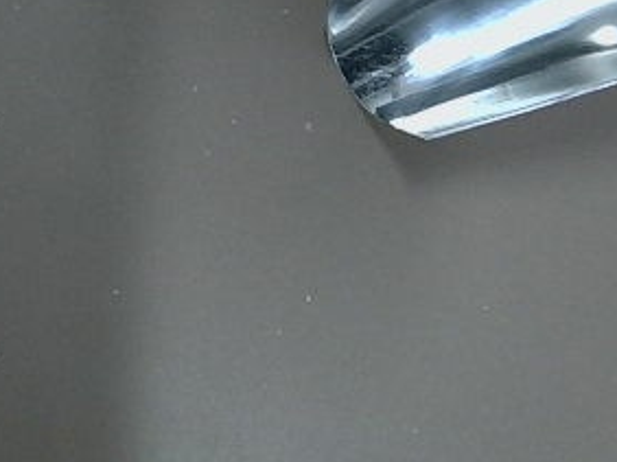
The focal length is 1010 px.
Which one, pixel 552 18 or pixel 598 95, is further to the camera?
pixel 598 95

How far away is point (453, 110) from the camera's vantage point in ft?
1.178

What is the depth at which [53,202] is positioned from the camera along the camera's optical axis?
1.210 feet

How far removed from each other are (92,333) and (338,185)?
105 millimetres

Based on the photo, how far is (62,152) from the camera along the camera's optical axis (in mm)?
368

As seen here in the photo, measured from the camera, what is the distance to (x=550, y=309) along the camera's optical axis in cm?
38.4

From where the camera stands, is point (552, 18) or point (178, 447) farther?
point (178, 447)

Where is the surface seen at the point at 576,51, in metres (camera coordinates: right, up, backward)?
(0.093, 0.063, -0.354)

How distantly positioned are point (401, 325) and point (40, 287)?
0.133 m

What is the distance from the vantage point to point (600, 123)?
380mm

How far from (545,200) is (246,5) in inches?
5.22

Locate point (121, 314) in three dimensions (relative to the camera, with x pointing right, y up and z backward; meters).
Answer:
(-0.069, -0.030, -0.374)

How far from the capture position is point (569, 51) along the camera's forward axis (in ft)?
1.161

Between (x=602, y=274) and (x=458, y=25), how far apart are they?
10.8cm

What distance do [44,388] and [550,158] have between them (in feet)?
0.671

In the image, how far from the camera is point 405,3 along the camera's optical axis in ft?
1.159

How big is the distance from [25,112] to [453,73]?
157 millimetres

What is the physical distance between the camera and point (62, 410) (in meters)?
0.375

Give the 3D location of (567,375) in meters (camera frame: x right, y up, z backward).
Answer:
(0.095, -0.052, -0.386)

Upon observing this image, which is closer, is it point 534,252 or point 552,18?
point 552,18

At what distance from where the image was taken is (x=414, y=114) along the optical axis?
1.189 ft
